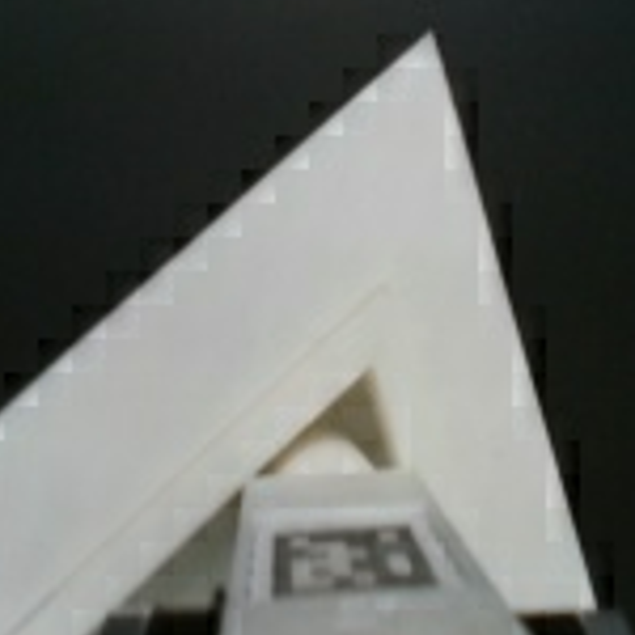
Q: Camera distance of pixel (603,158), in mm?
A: Around 159 millimetres.
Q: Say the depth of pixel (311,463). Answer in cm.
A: Around 13.1 centimetres.
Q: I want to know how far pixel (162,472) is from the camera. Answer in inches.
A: Around 4.8 inches.
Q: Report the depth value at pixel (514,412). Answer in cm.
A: Around 12.7 centimetres.
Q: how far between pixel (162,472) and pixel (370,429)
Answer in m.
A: Around 0.040 metres.
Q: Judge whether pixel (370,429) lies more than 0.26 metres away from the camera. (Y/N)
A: N.
